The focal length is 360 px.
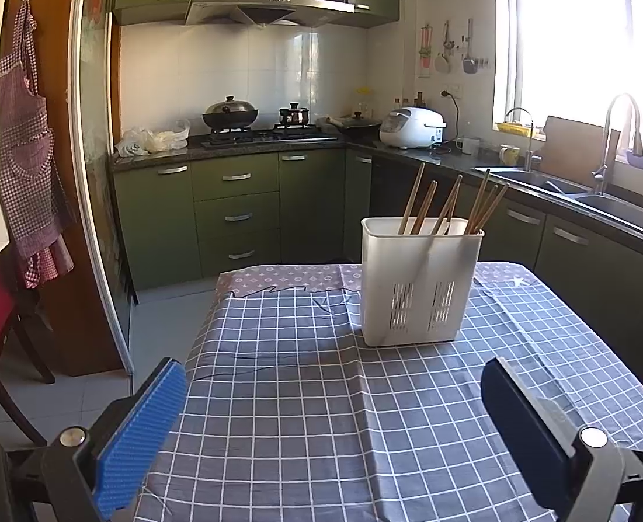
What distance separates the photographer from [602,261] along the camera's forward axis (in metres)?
0.767

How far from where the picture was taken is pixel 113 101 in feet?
5.542

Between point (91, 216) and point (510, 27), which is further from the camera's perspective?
point (510, 27)

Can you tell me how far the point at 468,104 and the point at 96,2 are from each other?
6.434 ft

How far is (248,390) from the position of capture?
38.7 centimetres

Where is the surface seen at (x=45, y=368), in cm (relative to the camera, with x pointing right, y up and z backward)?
(-122.3, -46.8, -118.9)

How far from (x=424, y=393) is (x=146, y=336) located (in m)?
1.575

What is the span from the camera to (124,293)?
1.595 metres

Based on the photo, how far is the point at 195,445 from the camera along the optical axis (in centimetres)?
31.0

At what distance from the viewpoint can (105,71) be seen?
4.732ft

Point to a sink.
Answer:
(617, 211)

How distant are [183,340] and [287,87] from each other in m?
1.732

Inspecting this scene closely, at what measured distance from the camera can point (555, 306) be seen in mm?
536

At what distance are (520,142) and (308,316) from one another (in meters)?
1.560

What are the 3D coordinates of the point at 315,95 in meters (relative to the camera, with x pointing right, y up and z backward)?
(-0.051, 1.158, -2.331)

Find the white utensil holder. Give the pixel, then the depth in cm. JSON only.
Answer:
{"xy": [417, 284], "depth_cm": 42.1}

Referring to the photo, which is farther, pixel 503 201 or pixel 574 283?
pixel 503 201

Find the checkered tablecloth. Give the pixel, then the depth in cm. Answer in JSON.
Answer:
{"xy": [312, 441], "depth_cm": 32.4}

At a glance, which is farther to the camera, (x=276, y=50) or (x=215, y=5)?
(x=276, y=50)

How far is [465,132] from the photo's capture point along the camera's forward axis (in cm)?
181.3
